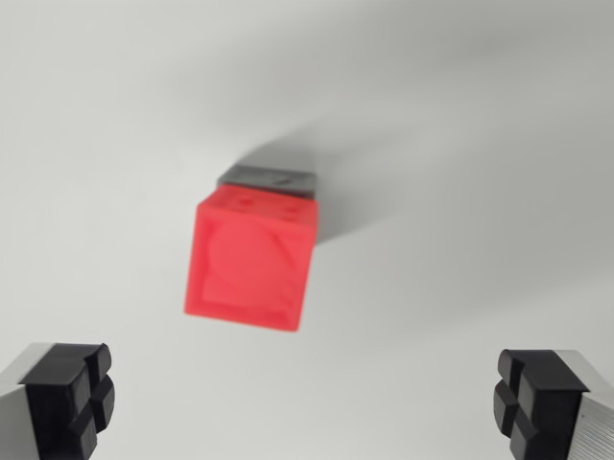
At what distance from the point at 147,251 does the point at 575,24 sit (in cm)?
30.4

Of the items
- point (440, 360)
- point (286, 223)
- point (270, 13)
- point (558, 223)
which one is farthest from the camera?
point (440, 360)

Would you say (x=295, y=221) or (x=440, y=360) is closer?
(x=295, y=221)

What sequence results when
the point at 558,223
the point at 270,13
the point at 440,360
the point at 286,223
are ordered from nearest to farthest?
the point at 286,223
the point at 270,13
the point at 558,223
the point at 440,360

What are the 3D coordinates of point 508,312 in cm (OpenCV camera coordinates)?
(13.6, 5.7, 34.1)

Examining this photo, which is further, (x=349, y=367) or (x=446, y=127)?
(x=349, y=367)

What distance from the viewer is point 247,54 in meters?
0.297

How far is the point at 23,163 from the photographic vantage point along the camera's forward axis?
1.041 ft

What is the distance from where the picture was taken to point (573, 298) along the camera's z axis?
33.7 centimetres

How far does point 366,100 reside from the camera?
0.303 metres

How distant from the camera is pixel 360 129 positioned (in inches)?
12.12

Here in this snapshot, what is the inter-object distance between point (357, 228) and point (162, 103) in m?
0.148

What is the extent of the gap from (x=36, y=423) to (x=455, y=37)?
287 millimetres

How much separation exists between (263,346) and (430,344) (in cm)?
12.0

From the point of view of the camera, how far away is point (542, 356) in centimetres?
10.3

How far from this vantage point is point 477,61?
0.296 metres

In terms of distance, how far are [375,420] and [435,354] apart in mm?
69

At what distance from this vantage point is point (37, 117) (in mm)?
309

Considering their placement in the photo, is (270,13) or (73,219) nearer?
(270,13)

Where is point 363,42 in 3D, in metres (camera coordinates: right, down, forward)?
(0.029, -0.114, 0.294)

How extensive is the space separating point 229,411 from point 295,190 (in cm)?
19.5

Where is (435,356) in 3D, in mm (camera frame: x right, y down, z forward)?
(87, 90, 351)

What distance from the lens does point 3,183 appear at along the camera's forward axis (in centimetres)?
32.1
